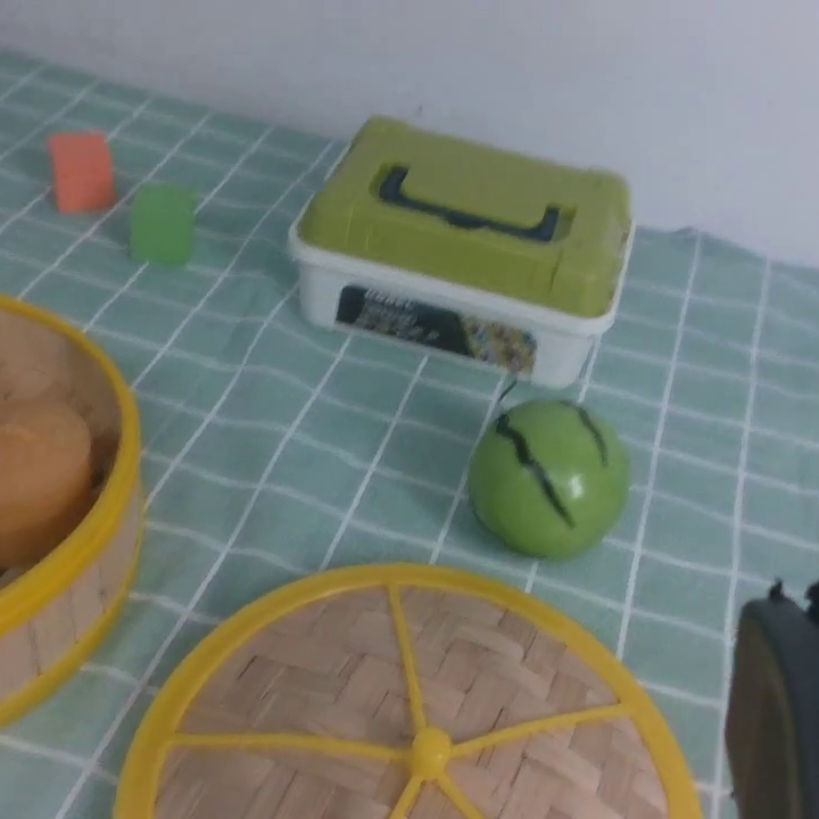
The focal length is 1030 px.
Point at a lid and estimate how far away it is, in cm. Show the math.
Pixel: (322, 693)
Edge pixels: (159, 691), (644, 691)
Span in the image = 644 − 159 = 485 px
Actual span ≈ 20.7 cm
Distance = focal length × actual span / span in the image = 1030 × 20.7 / 485 = 44.0 cm
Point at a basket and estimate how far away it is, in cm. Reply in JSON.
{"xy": [27, 636], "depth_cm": 40.5}
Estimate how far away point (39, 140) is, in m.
0.799
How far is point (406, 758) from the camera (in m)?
0.389
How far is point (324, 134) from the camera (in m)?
0.851
